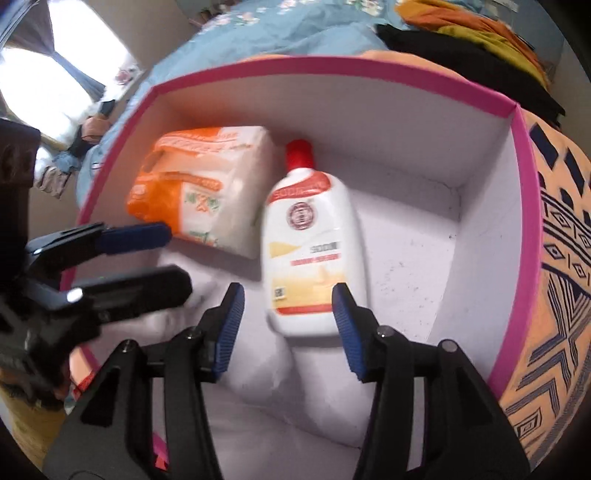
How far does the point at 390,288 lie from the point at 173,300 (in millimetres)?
134

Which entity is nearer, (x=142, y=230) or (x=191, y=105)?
(x=142, y=230)

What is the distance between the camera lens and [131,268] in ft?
0.685

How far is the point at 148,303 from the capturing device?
8.6cm

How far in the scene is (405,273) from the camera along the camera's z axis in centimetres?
14.2

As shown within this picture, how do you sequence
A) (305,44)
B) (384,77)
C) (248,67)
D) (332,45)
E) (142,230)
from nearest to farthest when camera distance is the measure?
(384,77), (248,67), (142,230), (332,45), (305,44)

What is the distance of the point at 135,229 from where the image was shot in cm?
13.9

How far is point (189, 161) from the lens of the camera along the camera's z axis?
0.164 metres

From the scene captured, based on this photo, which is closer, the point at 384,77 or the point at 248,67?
the point at 384,77

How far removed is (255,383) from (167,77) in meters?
0.862

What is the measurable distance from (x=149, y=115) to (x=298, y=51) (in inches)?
16.69

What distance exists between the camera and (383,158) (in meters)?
0.158

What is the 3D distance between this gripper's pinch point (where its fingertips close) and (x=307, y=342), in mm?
51

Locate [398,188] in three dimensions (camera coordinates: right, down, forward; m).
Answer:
(0.087, -0.034, 0.159)

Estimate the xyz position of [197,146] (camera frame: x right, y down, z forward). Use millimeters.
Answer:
(-72, -70, 166)

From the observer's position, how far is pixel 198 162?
161 mm

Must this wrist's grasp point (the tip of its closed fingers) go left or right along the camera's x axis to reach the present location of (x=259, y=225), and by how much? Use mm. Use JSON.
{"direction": "left", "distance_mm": 23}

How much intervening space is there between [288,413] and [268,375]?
37 millimetres

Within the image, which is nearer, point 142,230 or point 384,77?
point 384,77

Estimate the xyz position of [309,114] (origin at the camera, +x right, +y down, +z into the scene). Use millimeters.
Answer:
(17, -84, 147)

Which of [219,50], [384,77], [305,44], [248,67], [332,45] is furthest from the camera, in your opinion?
[219,50]

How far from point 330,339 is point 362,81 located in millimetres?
165

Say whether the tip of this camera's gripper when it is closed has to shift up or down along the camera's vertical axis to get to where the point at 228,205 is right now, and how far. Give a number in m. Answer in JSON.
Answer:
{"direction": "up", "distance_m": 0.055}

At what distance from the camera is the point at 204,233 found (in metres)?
0.157

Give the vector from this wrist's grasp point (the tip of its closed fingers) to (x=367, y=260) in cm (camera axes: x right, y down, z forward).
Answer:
(5.6, -1.6, 2.4)

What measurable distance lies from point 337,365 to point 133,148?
0.274 metres

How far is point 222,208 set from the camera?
0.156m
